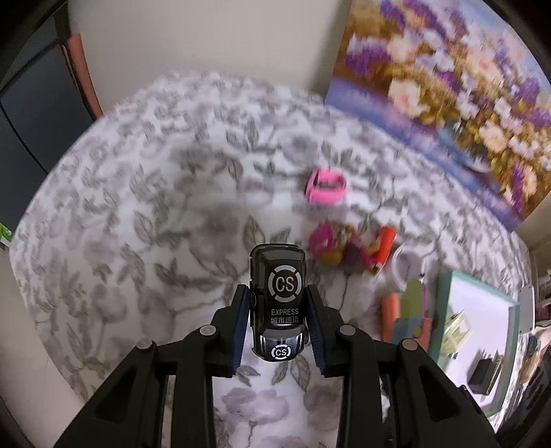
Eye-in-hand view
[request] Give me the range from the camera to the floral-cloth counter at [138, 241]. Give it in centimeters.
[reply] 22.3
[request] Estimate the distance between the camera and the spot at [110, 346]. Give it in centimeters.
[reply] 16.7
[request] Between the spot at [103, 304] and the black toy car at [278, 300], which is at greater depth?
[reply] spot at [103, 304]
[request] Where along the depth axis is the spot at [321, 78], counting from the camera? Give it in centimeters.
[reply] 36.7
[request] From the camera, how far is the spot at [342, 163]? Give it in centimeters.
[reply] 29.6
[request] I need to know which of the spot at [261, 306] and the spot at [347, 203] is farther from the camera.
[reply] spot at [347, 203]
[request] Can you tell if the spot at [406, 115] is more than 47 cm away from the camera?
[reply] no
